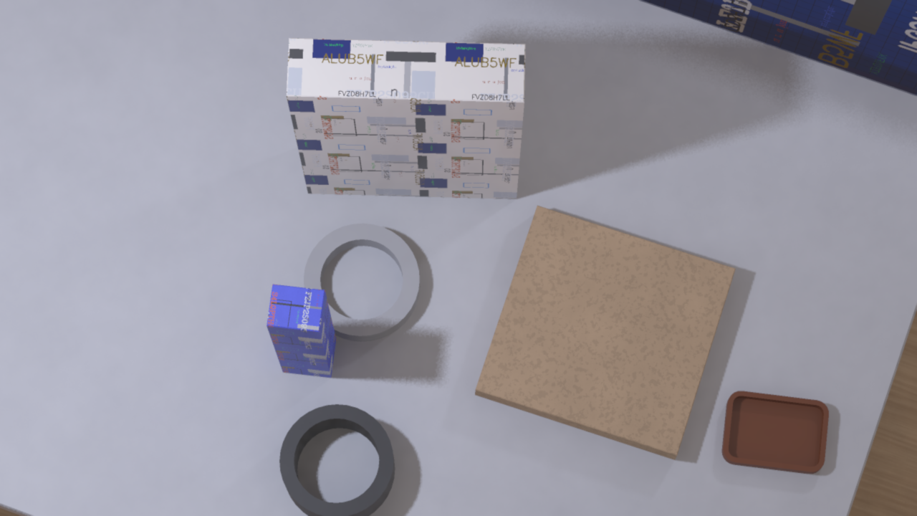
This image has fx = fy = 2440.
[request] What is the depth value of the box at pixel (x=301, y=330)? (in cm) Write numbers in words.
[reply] two hundred five centimetres
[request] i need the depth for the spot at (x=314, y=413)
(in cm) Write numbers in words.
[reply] two hundred eighteen centimetres
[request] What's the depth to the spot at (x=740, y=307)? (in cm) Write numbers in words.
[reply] two hundred twenty-five centimetres
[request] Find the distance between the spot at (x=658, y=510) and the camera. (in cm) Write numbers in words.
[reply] two hundred twenty-one centimetres
